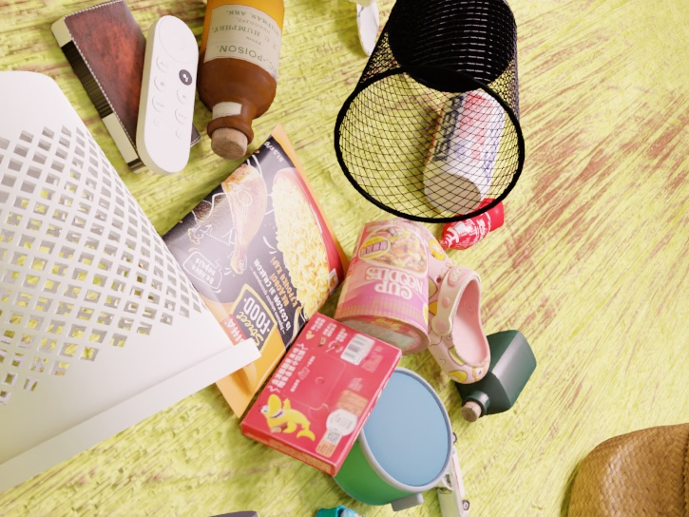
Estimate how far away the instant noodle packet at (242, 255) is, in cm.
75.4
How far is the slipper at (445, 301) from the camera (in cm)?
92.5
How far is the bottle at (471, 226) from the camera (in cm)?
103.7
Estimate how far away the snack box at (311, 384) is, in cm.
75.3
